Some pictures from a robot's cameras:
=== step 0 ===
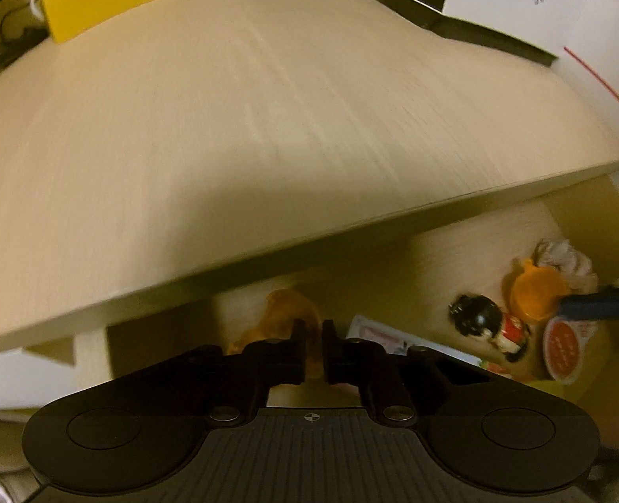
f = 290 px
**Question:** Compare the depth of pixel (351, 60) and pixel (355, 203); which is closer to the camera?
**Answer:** Looks like pixel (355, 203).

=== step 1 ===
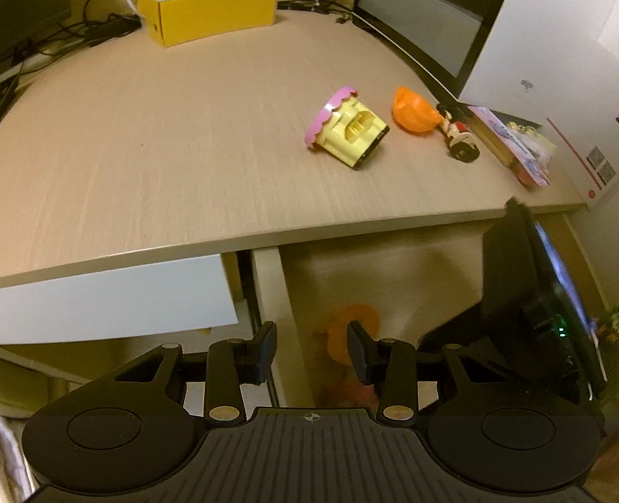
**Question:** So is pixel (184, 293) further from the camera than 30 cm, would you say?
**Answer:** No

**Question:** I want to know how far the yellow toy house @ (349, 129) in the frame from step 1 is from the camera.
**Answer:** It's 17.9 cm away.

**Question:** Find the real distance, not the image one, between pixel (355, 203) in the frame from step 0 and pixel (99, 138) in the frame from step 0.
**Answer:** roughly 9.3 cm

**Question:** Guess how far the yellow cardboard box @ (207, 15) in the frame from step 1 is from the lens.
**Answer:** 29.4 cm or so.

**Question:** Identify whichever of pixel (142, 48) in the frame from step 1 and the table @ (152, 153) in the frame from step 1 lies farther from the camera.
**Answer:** Pixel (142, 48) in the frame from step 1, by depth.

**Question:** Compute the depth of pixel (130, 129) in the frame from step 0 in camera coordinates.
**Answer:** It's 8.2 cm away.

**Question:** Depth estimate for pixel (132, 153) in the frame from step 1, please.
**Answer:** Looks like 18.9 cm.

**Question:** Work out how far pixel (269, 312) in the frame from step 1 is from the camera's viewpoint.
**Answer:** 17.6 cm from the camera.

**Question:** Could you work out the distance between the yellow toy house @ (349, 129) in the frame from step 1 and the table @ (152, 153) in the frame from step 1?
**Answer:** Roughly 14.6 cm.

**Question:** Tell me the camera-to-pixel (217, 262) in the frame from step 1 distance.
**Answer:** The camera is 18.3 cm from pixel (217, 262) in the frame from step 1.

